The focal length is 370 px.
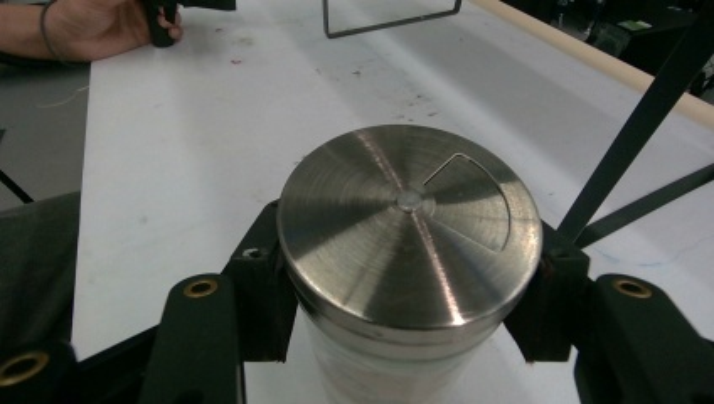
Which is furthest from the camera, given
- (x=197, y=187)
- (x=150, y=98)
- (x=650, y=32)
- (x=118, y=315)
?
(x=650, y=32)

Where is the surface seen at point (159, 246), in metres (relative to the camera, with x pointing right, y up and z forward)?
(-0.126, -0.029, 0.234)

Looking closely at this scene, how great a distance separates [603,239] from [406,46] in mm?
304

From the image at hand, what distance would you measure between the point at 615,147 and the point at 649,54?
5.349ft

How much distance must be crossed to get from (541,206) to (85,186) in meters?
0.334

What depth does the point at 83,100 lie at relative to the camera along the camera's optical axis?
155.7 cm

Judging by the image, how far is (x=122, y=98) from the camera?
0.352 m

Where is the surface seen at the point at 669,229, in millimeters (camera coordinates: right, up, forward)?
(211, -19, 245)

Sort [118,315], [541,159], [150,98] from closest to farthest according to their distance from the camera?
[118,315] < [541,159] < [150,98]

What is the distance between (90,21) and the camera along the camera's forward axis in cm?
36.6

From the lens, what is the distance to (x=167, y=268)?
223 millimetres

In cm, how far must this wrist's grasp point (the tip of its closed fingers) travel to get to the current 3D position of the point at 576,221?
14.6

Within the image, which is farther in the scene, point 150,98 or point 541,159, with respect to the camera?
point 150,98

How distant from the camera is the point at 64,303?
0.398 metres

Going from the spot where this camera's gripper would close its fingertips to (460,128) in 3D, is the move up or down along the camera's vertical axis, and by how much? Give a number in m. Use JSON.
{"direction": "up", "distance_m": 0.070}

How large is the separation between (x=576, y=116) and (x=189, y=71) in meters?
0.389

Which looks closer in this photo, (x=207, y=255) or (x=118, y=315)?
(x=118, y=315)

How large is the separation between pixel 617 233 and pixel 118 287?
31.6 centimetres

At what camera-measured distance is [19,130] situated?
55.34 inches

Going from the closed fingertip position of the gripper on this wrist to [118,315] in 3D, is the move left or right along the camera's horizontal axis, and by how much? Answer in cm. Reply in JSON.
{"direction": "left", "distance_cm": 14.1}

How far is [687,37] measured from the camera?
136 mm

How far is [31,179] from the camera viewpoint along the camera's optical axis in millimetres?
1223

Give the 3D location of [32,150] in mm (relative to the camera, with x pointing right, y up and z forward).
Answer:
(-1178, 185, 1322)

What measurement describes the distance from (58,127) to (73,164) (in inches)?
10.94

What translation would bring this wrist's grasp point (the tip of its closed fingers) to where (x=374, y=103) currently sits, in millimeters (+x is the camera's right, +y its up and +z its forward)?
(9, 99, 235)

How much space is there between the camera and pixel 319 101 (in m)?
0.349
